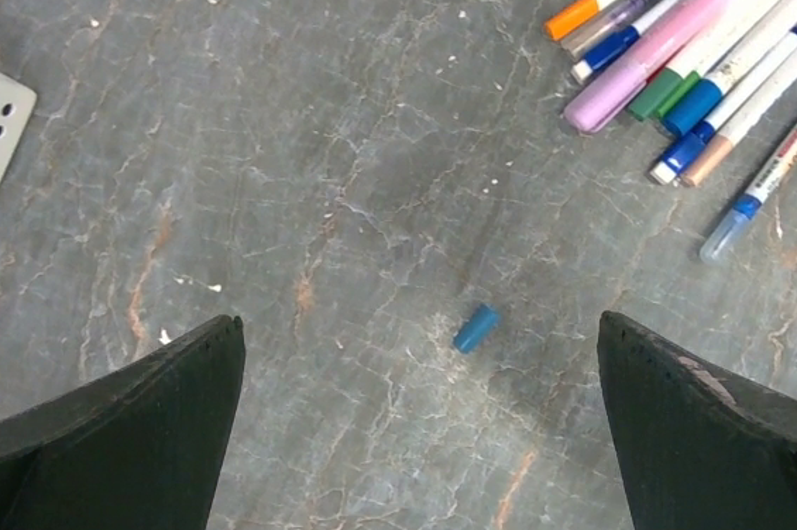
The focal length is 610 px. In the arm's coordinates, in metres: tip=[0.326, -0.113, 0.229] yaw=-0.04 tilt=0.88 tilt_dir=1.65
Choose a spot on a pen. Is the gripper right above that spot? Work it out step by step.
Pen: at (734, 224)
Spot straight below the gripper: (474, 276)
Error right in the image ≈ 0.145 m
Error up in the image ≈ 0.029 m
Image right, in the arm's axes = (cos(yaw), sin(yaw)) = (cos(-0.04), sin(-0.04)) = (0.999, -0.040)
Image up, in the arm's axes = (-sin(yaw), cos(yaw)) = (0.040, 0.999)
Move = error right × image right + error up × image up = 0.145 × (0.999, -0.040) + 0.029 × (0.040, 0.999) = (0.146, 0.023) m
New position = tip + move = (0.326, -0.113) + (0.146, 0.023) = (0.472, -0.090) m
Distance to move = √(0.146² + 0.023²) = 0.148 m
Lined up (within 0.02 m)? 0.148 ≥ 0.02, so no
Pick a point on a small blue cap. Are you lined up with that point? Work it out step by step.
Small blue cap: at (484, 317)
Spot straight below the gripper: (474, 276)
Error right in the image ≈ 0.006 m
Error up in the image ≈ -0.024 m
Image right, in the arm's axes = (cos(yaw), sin(yaw)) = (cos(-0.04), sin(-0.04)) = (0.999, -0.040)
Image up, in the arm's axes = (-sin(yaw), cos(yaw)) = (0.040, 0.999)
Move = error right × image right + error up × image up = 0.006 × (0.999, -0.040) + (-0.024) × (0.040, 0.999) = (0.005, -0.024) m
New position = tip + move = (0.326, -0.113) + (0.005, -0.024) = (0.331, -0.137) m
Distance to move = √(0.005² + (-0.024)²) = 0.025 m
Lined up (within 0.02 m)? 0.025 ≥ 0.02, so no
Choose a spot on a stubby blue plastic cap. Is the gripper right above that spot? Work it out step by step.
Stubby blue plastic cap: at (700, 102)
Spot straight below the gripper: (474, 276)
Error right in the image ≈ 0.125 m
Error up in the image ≈ 0.096 m
Image right, in the arm's axes = (cos(yaw), sin(yaw)) = (cos(-0.04), sin(-0.04)) = (0.999, -0.040)
Image up, in the arm's axes = (-sin(yaw), cos(yaw)) = (0.040, 0.999)
Move = error right × image right + error up × image up = 0.125 × (0.999, -0.040) + 0.096 × (0.040, 0.999) = (0.129, 0.091) m
New position = tip + move = (0.326, -0.113) + (0.129, 0.091) = (0.455, -0.022) m
Distance to move = √(0.129² + 0.091²) = 0.158 m
Lined up (within 0.02 m)? 0.158 ≥ 0.02, so no
